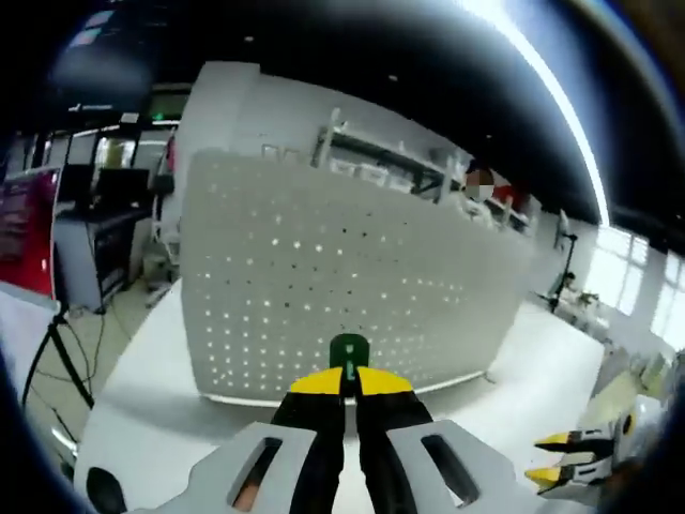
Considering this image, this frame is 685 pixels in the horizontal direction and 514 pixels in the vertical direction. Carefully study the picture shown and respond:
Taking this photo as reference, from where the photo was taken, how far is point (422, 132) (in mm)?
2814

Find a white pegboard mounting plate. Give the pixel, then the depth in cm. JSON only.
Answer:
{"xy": [352, 277], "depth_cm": 29.2}

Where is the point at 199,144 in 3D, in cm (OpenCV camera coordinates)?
(-162.9, -131.4, 190.3)

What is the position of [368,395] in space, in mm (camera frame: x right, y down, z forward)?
(8, 49, 74)

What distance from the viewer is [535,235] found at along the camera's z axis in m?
3.552

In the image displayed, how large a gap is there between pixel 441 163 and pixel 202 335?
10.466 feet

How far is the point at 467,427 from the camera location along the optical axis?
0.320 m

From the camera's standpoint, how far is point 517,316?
1.068m

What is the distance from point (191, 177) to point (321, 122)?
107.75 inches

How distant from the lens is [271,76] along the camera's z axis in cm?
200.9

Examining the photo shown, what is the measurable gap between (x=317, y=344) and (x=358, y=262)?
5.11 inches

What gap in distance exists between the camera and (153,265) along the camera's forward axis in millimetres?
1355

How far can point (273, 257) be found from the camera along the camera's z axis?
10.00 inches

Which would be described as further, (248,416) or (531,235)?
(531,235)

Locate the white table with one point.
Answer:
(161, 376)

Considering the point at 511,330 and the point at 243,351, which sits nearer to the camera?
the point at 243,351

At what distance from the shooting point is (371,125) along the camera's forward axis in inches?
101.84

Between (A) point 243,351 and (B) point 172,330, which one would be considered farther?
(B) point 172,330

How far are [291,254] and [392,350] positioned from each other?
0.231 metres
